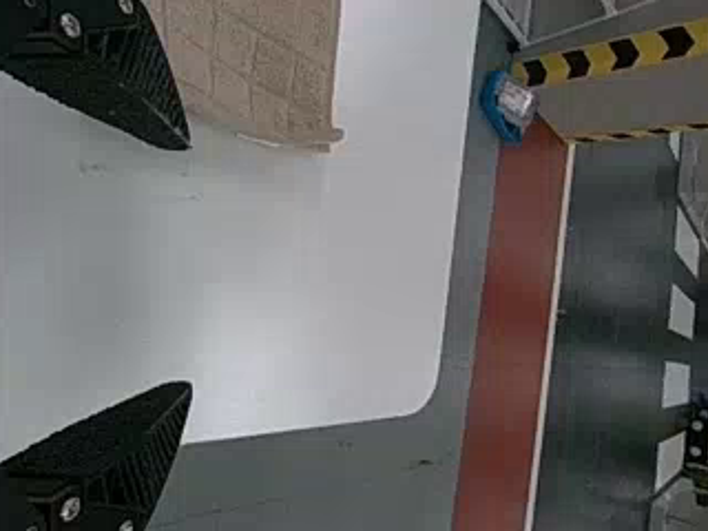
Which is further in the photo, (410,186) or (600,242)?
(600,242)

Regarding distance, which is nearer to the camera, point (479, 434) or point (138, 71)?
point (138, 71)

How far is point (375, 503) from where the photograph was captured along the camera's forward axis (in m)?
1.670

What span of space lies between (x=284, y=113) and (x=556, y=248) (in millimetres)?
2771

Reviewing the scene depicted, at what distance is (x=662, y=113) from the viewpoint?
227.4cm

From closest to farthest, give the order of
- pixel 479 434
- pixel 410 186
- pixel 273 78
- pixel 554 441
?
pixel 273 78 < pixel 410 186 < pixel 479 434 < pixel 554 441

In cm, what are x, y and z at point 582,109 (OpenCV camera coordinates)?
(117.4, -79.9, 238.8)

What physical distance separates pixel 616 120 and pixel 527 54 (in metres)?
0.642

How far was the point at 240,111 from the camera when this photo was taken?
0.937 ft

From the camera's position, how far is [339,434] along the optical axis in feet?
5.007

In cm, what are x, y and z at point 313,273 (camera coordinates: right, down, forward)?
(-2.8, 0.5, 34.1)

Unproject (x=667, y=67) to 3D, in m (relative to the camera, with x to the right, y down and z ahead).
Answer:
(1.322, -0.837, 1.941)

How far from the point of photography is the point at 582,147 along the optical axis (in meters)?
3.042

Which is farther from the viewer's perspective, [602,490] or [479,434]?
[602,490]

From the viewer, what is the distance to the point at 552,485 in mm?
2891

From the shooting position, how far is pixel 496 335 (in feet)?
7.402

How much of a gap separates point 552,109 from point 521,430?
5.600 feet

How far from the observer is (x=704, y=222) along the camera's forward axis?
668.0 cm

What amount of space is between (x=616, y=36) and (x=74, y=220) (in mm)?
2293

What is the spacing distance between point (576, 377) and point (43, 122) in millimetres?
3457

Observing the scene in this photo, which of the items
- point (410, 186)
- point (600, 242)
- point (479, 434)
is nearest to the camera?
point (410, 186)

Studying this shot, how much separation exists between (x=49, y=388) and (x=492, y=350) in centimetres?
219.0

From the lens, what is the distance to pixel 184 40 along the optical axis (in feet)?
0.841
